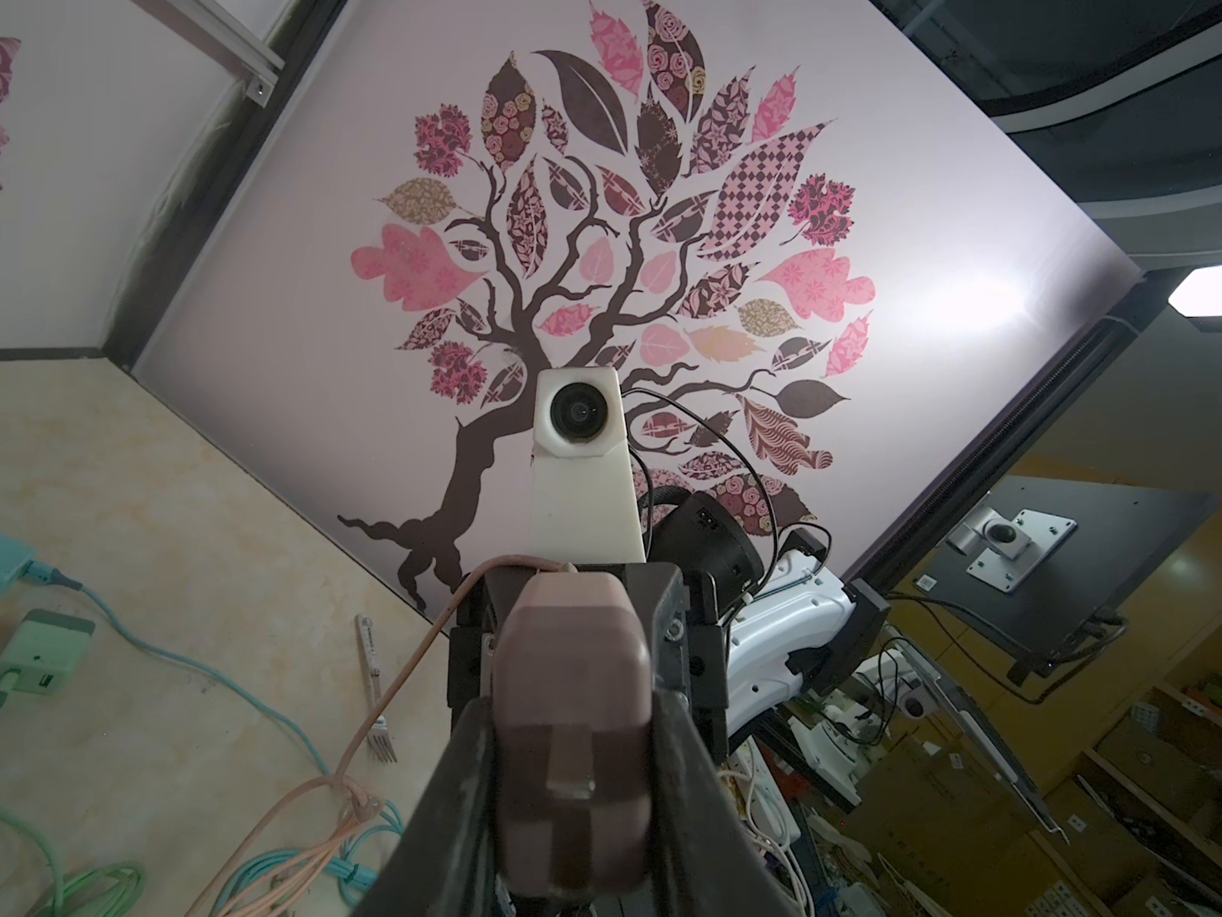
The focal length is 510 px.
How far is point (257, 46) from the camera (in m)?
0.606
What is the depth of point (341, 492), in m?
0.770
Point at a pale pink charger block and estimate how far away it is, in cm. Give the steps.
Location: (570, 650)
Endpoints: (496, 736), (648, 736)
Span in the image = 648 - 496 = 152 px
Actual span ≈ 2.4 cm
Distance = focal length × actual span / span in the image = 510 × 2.4 / 152 = 8.1 cm
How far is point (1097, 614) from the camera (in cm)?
51.3
